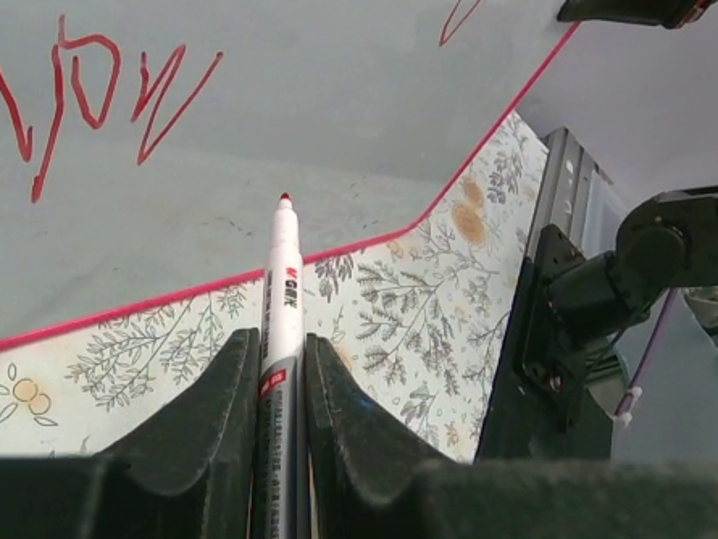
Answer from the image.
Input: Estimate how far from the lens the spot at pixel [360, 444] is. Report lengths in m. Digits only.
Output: 0.082
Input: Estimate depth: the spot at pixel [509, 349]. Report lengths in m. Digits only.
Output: 0.488
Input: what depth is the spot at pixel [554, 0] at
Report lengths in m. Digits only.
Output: 0.331
